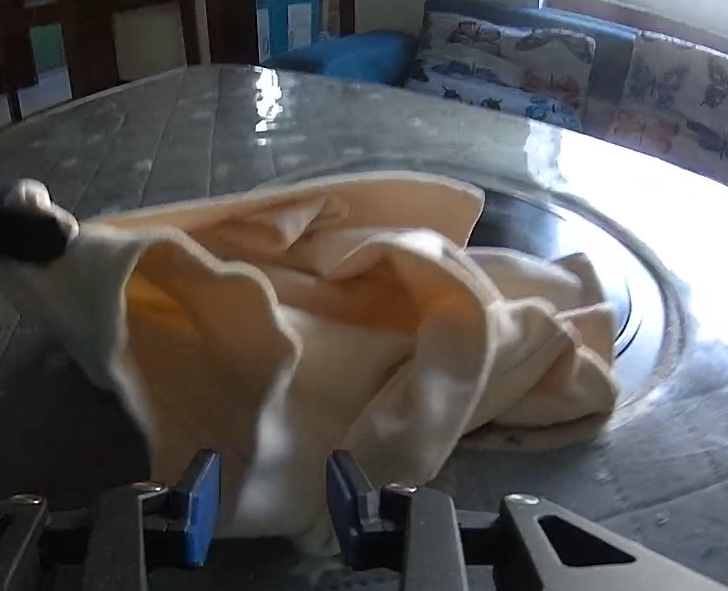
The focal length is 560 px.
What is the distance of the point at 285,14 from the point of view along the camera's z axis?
3.280 m

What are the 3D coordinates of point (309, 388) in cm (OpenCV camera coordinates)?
(-1.8, 3.1, 18.1)

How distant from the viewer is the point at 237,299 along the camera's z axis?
176mm

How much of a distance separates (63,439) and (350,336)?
5.18 inches

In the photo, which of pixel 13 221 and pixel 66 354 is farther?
pixel 66 354

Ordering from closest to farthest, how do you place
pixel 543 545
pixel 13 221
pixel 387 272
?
pixel 543 545
pixel 13 221
pixel 387 272

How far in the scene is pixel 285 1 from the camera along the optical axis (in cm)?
322.9

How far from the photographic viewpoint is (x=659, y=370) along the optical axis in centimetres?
26.6

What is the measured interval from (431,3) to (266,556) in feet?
6.954

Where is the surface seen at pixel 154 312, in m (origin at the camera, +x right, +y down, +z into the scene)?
(-0.070, 0.005, 0.178)

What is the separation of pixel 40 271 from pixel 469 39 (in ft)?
6.155

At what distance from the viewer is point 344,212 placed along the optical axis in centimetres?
24.2

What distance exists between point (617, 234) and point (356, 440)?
1.052 feet

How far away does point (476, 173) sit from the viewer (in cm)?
46.5

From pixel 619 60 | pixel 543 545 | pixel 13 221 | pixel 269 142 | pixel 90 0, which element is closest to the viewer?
pixel 543 545

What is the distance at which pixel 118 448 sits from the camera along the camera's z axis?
0.207m

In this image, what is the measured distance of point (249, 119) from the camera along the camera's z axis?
0.575m

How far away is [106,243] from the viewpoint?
16.6cm

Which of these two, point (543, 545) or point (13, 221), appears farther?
point (13, 221)

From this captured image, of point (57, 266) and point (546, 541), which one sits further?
point (57, 266)

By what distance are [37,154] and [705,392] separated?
614 mm

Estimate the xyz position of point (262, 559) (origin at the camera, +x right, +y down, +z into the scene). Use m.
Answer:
(-0.032, 0.090, 0.172)

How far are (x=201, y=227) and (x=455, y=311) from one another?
10.7 centimetres
